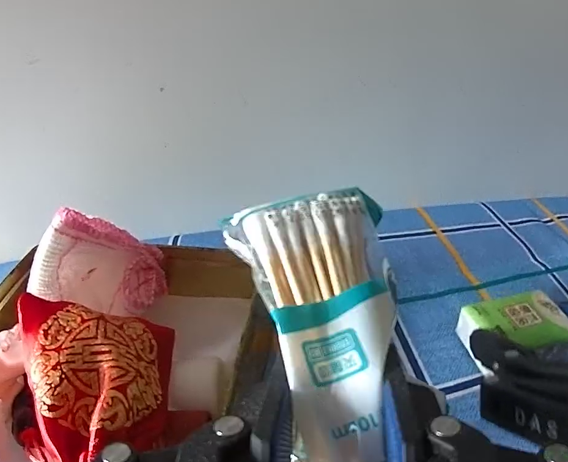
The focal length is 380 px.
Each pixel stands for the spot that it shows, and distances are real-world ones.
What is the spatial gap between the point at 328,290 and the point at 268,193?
0.230 meters

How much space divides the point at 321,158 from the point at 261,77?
87mm

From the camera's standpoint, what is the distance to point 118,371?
12.5cm

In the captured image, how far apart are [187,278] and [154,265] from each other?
0.033 m

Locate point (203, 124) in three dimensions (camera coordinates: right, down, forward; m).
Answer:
(-0.067, -0.086, 0.291)

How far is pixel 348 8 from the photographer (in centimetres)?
25.1

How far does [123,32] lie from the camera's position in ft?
0.791

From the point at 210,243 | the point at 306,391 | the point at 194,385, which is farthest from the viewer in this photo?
the point at 210,243

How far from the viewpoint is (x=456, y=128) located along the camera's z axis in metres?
0.312

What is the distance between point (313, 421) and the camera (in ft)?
0.320

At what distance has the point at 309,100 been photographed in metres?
0.290

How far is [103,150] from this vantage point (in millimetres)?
289

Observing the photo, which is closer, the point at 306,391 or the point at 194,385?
the point at 306,391

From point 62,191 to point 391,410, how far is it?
32.8 centimetres

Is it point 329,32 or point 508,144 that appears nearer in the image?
point 329,32

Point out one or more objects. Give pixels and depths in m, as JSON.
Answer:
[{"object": "red embroidered pouch", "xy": [95, 375], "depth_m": 0.124}]

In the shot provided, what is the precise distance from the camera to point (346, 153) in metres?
0.318

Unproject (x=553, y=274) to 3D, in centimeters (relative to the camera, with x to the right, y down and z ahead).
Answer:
(22.0, 3.3, 24.9)
